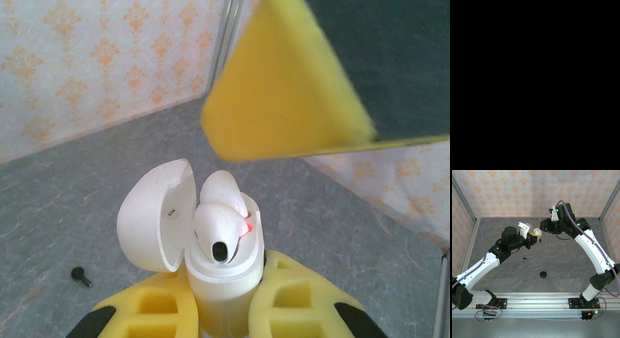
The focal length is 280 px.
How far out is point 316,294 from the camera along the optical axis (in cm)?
6.5

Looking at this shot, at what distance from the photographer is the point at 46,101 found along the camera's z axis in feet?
1.621

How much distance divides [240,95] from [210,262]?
0.130 feet

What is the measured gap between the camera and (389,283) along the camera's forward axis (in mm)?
488

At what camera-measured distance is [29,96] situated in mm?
469

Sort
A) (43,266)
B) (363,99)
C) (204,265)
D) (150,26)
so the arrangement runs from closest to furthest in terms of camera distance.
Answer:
(363,99), (204,265), (43,266), (150,26)

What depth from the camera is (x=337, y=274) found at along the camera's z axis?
47.5 centimetres

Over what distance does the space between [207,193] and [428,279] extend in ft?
2.045

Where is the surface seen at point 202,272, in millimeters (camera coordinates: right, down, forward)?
(-4, 24, 66)

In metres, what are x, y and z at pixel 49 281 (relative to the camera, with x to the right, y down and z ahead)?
(-0.226, 0.147, 0.361)

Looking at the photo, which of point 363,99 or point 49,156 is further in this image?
point 49,156

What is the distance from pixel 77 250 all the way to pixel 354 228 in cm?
51.6

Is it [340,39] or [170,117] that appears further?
[170,117]

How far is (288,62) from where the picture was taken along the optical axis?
5.0 centimetres

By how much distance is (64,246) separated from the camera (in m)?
0.398

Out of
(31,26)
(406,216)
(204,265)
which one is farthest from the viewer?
(406,216)

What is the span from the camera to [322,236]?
53.2cm

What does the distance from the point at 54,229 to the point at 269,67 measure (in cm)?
45.9

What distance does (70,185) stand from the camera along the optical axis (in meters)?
0.479

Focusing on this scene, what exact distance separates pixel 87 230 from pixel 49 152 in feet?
0.662

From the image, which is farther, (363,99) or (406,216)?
(406,216)

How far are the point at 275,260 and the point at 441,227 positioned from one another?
2.382 feet

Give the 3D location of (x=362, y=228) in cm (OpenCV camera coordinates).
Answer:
(29.7, 12.3, 57.7)
